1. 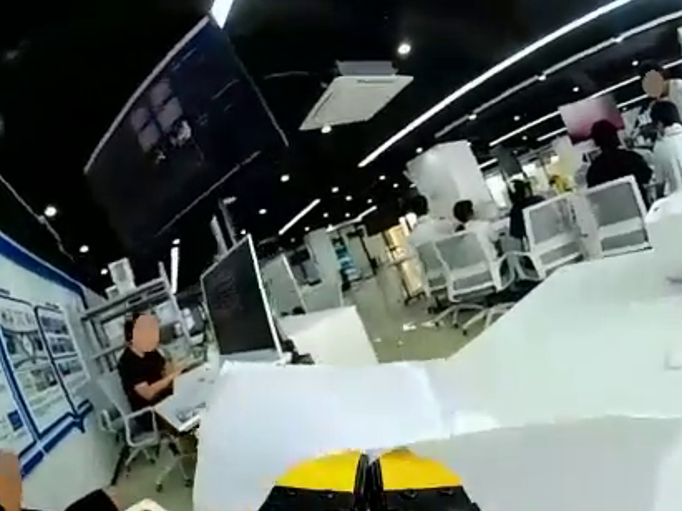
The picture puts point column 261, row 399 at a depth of twenty-four centimetres.
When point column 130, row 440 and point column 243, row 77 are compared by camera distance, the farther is point column 130, row 440.
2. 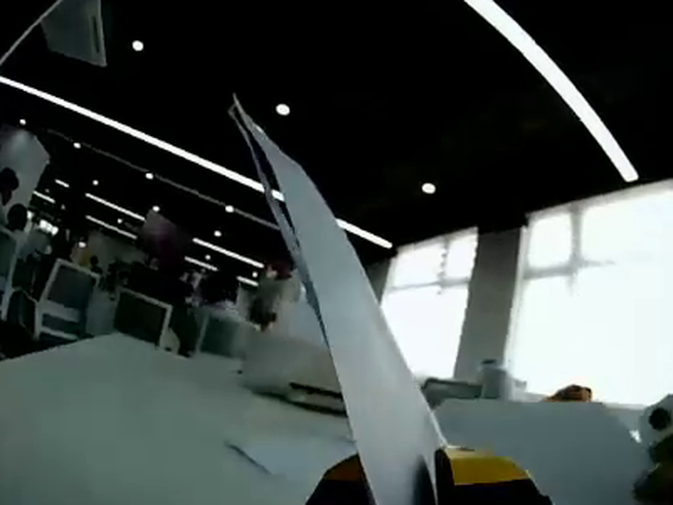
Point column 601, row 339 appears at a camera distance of one hundred ninety-eight centimetres.
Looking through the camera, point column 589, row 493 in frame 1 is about nineteen centimetres away.
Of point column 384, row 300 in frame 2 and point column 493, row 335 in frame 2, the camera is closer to point column 493, row 335 in frame 2.
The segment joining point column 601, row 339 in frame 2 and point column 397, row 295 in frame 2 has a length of three hundred two centimetres.
